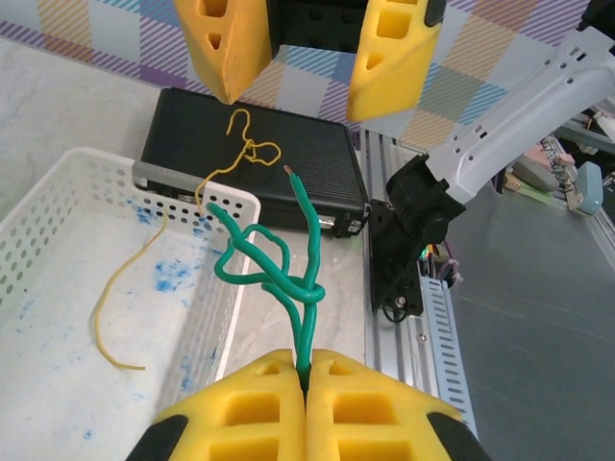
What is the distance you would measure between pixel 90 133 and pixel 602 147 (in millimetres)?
1097

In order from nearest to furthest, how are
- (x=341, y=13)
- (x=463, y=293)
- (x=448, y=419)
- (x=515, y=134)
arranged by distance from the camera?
(x=448, y=419) → (x=341, y=13) → (x=515, y=134) → (x=463, y=293)

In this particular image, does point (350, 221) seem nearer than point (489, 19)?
Yes

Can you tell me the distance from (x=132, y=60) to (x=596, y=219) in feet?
3.257

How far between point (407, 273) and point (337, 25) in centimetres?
39.3

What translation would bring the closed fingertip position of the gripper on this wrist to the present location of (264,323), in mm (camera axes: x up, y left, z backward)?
(-67, 42, -329)

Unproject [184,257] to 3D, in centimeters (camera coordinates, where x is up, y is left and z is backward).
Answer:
(-3.1, 13.8, -44.3)

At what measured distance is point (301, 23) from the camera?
18.3cm

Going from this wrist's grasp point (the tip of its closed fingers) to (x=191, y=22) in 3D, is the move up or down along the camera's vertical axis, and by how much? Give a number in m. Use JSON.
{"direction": "up", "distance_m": 0.107}

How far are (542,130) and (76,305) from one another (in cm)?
49.5

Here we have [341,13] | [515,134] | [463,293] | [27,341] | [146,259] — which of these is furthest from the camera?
[463,293]

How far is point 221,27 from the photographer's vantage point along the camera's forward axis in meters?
0.127

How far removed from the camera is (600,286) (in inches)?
25.34

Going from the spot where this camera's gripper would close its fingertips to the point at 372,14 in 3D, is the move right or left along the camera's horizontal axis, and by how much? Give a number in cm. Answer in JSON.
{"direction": "right", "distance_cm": 2.3}

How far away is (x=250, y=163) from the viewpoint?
490 millimetres

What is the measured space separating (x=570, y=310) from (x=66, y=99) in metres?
0.839

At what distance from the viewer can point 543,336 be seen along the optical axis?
531 millimetres

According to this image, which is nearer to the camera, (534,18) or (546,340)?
(546,340)

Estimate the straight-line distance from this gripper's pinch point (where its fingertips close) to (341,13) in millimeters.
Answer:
162

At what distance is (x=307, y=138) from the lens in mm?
563

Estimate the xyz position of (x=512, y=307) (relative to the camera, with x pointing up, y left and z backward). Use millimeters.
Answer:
(-112, -310, -551)

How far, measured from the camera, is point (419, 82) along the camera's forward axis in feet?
0.440

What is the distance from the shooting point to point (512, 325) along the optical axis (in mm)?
529

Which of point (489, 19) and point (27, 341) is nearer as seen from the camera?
point (27, 341)

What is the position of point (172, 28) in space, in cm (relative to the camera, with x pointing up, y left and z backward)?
(35.8, 22.8, -65.7)

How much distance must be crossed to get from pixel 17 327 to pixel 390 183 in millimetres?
425

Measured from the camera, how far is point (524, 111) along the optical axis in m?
0.366
